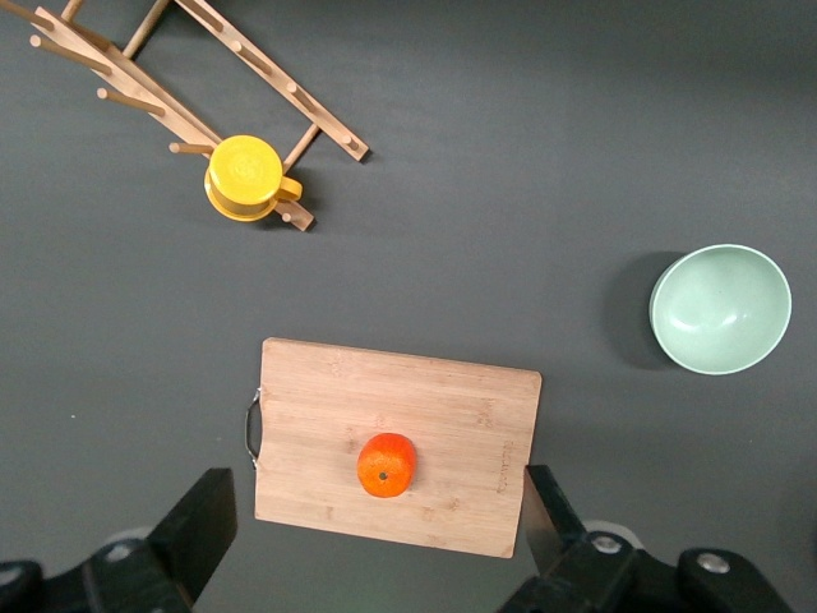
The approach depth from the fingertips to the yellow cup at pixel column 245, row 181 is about thirty-two centimetres.
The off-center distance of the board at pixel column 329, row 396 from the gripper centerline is nine centimetres left.
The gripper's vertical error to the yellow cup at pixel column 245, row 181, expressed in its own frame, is sixteen centimetres up.
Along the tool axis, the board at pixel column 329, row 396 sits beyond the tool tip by forty-three centimetres.
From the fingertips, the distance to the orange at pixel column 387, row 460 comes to thirty-nine centimetres.
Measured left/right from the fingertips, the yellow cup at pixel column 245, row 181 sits fifteen centimetres left.
